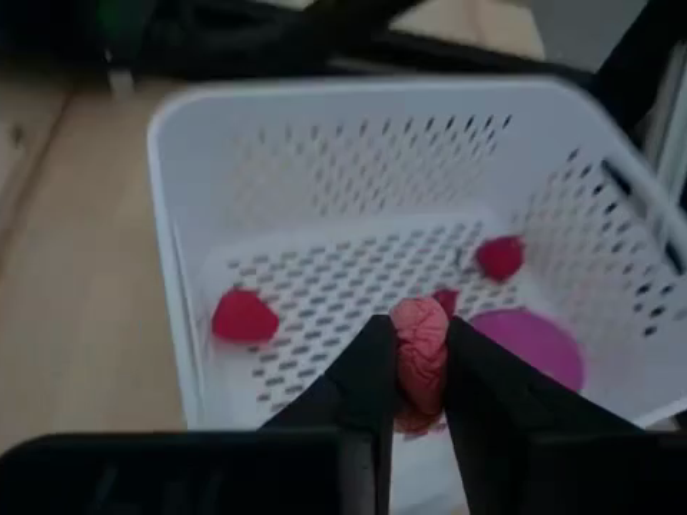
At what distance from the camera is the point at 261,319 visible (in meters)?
0.207

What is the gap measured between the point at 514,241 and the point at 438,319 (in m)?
0.172

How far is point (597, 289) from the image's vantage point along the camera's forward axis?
0.220 metres

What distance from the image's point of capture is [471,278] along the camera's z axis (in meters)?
0.246

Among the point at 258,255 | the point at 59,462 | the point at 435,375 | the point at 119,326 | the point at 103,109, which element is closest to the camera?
the point at 59,462

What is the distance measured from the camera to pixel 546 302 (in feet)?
0.810

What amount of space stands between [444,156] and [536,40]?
22.7cm

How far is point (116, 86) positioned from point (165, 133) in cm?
13.7

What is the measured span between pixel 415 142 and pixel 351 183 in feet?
0.124

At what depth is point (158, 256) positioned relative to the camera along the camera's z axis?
0.732 feet

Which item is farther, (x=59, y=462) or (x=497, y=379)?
(x=497, y=379)

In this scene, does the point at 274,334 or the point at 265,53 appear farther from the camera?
the point at 265,53

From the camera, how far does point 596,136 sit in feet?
0.721

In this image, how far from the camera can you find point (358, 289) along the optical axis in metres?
0.231

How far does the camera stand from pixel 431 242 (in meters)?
0.254

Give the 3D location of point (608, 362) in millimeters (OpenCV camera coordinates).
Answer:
(128, 51, 214)

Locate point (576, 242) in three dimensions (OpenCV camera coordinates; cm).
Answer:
(12.0, -0.8, 23.1)

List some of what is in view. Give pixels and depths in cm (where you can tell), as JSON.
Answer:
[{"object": "small pink fruit", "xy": [418, 322], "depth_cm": 9.7}, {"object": "purple ball", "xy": [531, 344]}]
